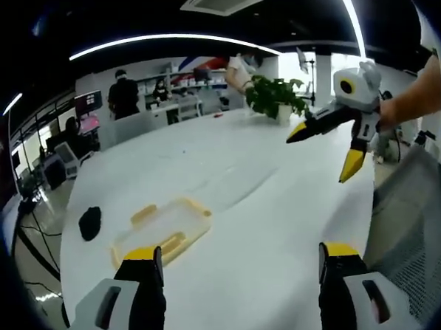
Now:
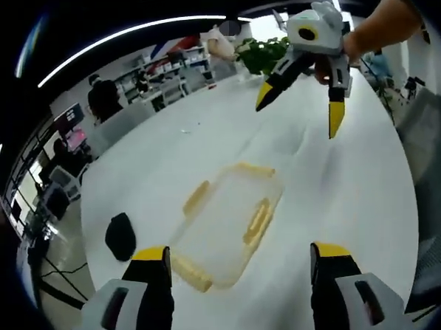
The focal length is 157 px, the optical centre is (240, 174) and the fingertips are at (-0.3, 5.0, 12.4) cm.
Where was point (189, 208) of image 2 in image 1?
[136, 220]
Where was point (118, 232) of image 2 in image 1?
[89, 220]
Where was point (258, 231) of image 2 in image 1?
[169, 252]
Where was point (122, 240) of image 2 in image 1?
[90, 226]
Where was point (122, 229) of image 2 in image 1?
[93, 219]
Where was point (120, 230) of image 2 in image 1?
[91, 219]
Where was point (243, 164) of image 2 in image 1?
[188, 200]
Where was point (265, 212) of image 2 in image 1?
[177, 243]
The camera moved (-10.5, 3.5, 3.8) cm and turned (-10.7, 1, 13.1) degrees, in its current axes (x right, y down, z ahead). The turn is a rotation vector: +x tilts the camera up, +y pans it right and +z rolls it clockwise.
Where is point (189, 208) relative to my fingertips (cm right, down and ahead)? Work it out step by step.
In image 1: (136, 220)
Lens distortion: too large to triangulate
Estimated depth ≈ 20.9 cm
Right of the camera ≈ -7.2 cm
Down from the camera ≈ 4.8 cm
Offset = (right, down, depth) - fingertips = (-7.2, 4.8, 20.9) - (-0.3, 5.0, 12.4) = (-6.9, -0.2, 8.5) cm
Is that point where the fingertips would close? no
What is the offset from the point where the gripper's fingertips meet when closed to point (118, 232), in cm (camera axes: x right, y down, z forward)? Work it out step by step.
In image 1: (89, 220)
Lens distortion: too large to triangulate
Estimated depth ≈ 20.1 cm
Right of the camera ≈ -21.6 cm
Down from the camera ≈ 10.4 cm
Offset = (right, down, depth) - fingertips = (-21.6, 10.4, 20.1) - (-0.3, 5.0, 12.4) = (-21.3, 5.4, 7.7) cm
Is that point where the fingertips would close? no
